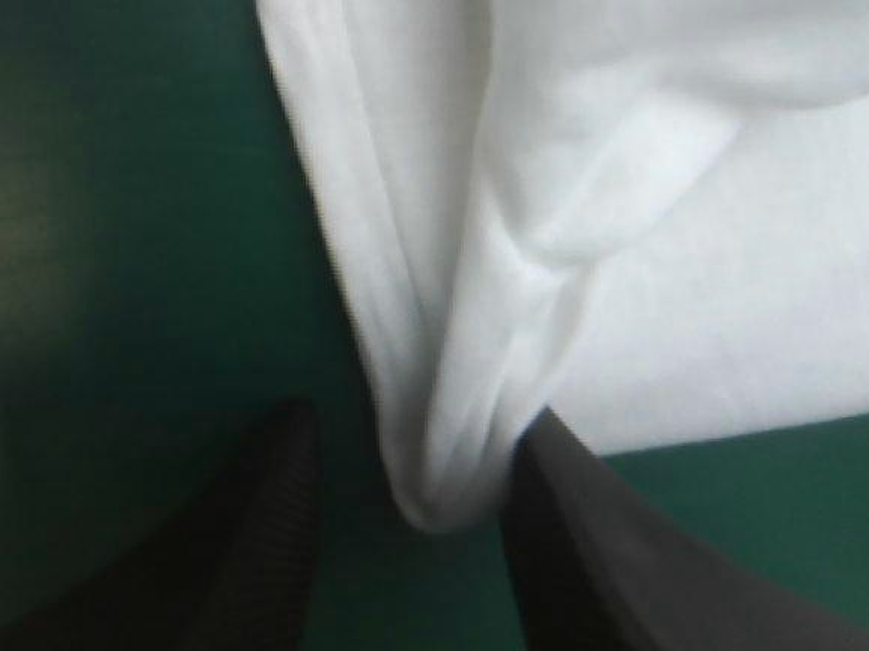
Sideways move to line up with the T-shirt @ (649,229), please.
Right 3.6 centimetres.
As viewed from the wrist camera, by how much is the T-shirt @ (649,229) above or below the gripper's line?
Up 3.5 centimetres.
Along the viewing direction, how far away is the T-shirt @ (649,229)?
11.3 centimetres.
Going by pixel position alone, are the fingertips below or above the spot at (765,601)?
Above.
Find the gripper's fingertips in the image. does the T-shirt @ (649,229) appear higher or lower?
Higher.
